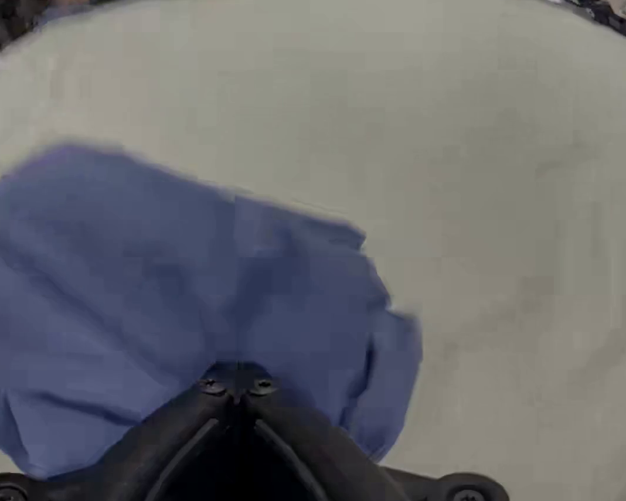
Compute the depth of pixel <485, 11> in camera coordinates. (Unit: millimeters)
I'd say 461 mm.
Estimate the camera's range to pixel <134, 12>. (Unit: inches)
Pixel <134, 12> sits about 23.7 in away.
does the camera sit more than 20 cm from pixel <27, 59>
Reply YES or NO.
YES
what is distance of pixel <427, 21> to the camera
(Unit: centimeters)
40.0 cm, roughly.
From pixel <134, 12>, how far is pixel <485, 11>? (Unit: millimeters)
About 801 mm, straight-line.
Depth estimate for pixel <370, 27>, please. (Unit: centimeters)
37.6 cm, roughly.
